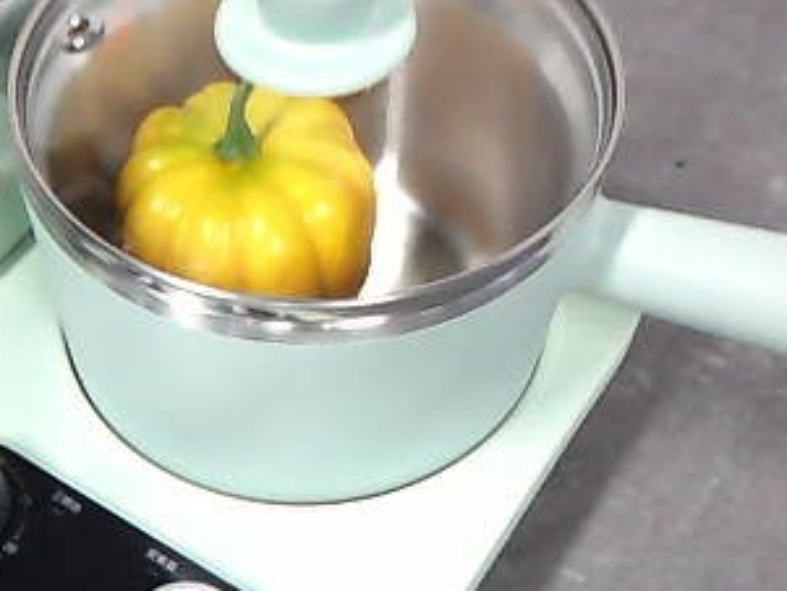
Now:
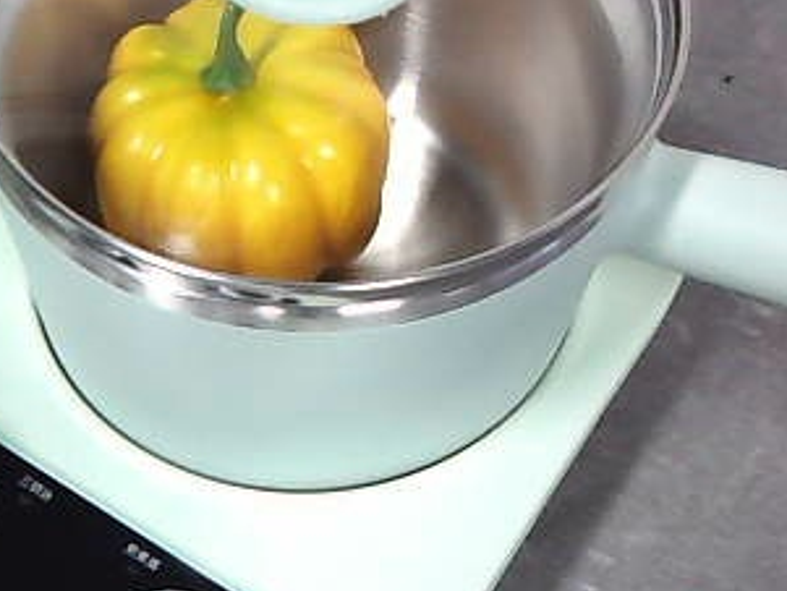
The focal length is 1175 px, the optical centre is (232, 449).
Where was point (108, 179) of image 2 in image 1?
[134, 231]
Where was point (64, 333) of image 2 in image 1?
[92, 367]
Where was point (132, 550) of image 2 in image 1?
[152, 554]
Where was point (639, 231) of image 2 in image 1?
[589, 271]
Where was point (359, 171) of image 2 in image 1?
[350, 227]
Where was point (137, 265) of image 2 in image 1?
[164, 289]
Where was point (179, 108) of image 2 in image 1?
[195, 174]
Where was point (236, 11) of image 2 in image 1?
[245, 91]
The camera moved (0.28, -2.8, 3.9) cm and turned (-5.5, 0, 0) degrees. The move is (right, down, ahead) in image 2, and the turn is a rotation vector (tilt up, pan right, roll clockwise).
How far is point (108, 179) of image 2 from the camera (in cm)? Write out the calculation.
In image 1: (134, 231)
Lens distortion: small
Corrected for the turn = (134, 231) rotated by (5.5, 0, 0) degrees = (132, 112)
Disparity in y = 112 - 179 = -67 px
Pixels from centre = 112 - 449 = -337 px
Depth = (focal length * move down - pixels from centre * move ahead) / disparity = (1175 * (-2.8) - (-337) * 3.9) / (-67) = (-3290 - (-1314.3)) / (-67) = -1975.7 / (-67) = 29.5 cm
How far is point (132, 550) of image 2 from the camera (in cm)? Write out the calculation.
In image 1: (152, 554)
Lens distortion: small
Corrected for the turn = (152, 554) rotated by (5.5, 0, 0) degrees = (152, 441)
Disparity in y = 441 - 550 = -109 px
Pixels from centre = 441 - 449 = -8 px
Depth = (focal length * move down - pixels from centre * move ahead) / disparity = (1175 * (-2.8) - (-8) * 3.9) / (-109) = (-3290 - (-31.2)) / (-109) = -3258.8 / (-109) = 29.9 cm
